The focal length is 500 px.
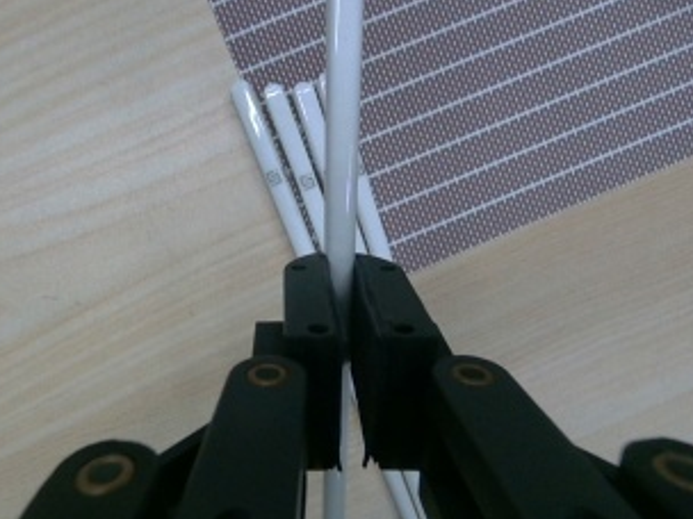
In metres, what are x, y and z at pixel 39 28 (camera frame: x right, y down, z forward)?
(-0.107, -0.081, 0.163)

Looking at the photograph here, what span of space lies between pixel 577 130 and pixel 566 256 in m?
0.046

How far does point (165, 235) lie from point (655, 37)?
19.1 centimetres

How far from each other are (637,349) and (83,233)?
0.684ft

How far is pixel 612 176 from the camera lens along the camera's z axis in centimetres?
19.0

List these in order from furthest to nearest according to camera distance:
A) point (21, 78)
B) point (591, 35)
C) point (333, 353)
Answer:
point (591, 35) → point (21, 78) → point (333, 353)

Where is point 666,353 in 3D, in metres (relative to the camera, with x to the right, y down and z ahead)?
(0.120, 0.036, 0.197)

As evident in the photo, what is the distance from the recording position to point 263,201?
0.175 m

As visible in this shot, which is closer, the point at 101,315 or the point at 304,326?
the point at 304,326

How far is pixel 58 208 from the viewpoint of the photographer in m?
0.166

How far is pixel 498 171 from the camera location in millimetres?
185

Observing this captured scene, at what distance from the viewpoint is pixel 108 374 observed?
17.1 cm

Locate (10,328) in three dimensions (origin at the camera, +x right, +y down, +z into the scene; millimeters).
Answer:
(-120, 25, 165)

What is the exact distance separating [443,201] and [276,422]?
136 mm

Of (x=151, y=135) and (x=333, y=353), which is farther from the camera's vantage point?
(x=151, y=135)

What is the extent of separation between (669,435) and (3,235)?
25.8cm

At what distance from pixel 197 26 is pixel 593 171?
0.152 m

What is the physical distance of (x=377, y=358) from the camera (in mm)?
78

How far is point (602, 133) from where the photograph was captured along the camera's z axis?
189 millimetres

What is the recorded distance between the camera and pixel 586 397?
19.4 cm

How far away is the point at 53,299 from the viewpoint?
0.167 m

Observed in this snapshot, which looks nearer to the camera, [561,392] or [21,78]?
[21,78]

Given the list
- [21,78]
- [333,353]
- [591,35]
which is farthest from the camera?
[591,35]
